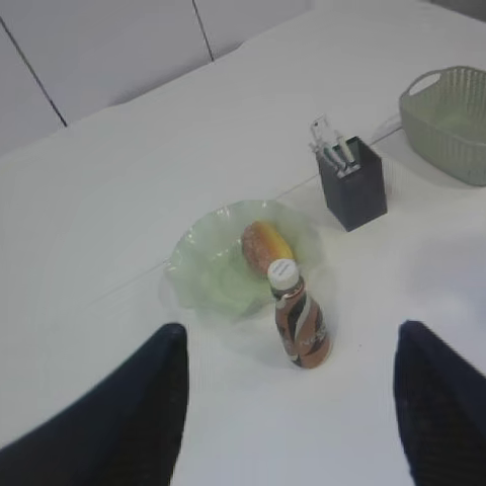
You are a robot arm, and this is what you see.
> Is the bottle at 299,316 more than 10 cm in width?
no
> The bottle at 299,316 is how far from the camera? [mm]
553
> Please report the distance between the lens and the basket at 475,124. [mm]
856
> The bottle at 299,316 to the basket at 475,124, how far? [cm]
51.4
